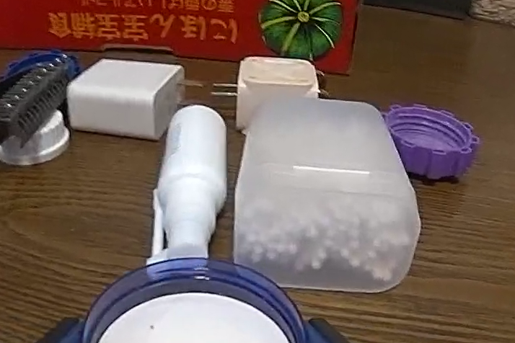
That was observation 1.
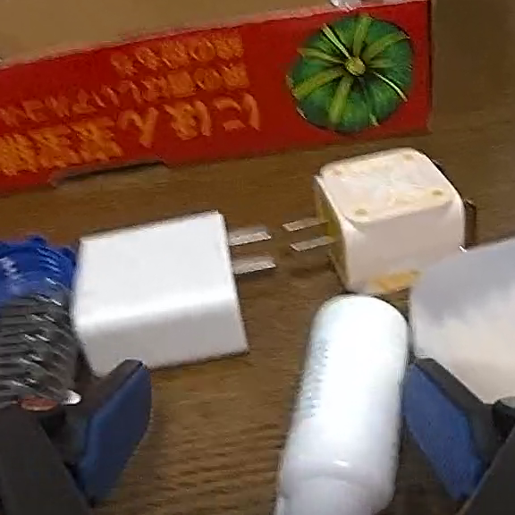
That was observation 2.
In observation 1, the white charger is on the left.
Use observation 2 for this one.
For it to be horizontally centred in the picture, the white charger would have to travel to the right.
